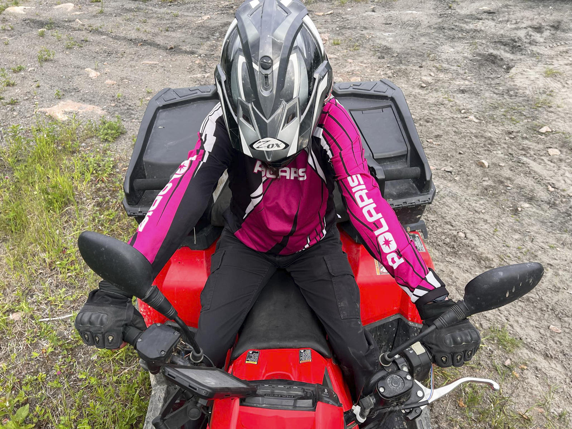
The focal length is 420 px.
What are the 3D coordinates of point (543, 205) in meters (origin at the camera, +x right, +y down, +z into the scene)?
(2.57, -0.09, 4.17)

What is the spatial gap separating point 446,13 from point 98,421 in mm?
8336

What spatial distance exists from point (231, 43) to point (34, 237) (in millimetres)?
2921

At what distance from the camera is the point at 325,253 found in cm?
228

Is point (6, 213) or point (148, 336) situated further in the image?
point (6, 213)

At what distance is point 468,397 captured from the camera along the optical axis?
2816 mm

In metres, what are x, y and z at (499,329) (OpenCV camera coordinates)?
(1.64, 0.88, 3.21)

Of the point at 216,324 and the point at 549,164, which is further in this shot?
the point at 549,164

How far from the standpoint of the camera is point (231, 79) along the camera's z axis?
6.28 feet

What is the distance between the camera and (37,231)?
3826mm

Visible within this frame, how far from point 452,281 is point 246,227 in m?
2.10

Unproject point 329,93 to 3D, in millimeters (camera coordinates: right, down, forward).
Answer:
(217, -603, 2088)

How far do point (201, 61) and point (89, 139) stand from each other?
2420 mm

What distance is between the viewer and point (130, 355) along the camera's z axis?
3.05 m

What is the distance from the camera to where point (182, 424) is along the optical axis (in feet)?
5.09

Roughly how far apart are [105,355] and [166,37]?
612cm

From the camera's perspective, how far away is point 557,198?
4.22 meters

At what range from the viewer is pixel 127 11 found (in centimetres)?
839

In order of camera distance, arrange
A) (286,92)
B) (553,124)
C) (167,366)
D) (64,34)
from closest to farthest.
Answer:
1. (167,366)
2. (286,92)
3. (553,124)
4. (64,34)

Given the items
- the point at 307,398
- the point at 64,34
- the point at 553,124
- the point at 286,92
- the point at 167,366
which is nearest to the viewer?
the point at 167,366

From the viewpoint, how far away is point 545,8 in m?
7.64

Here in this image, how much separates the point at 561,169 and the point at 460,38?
11.4ft

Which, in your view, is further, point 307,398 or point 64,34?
point 64,34
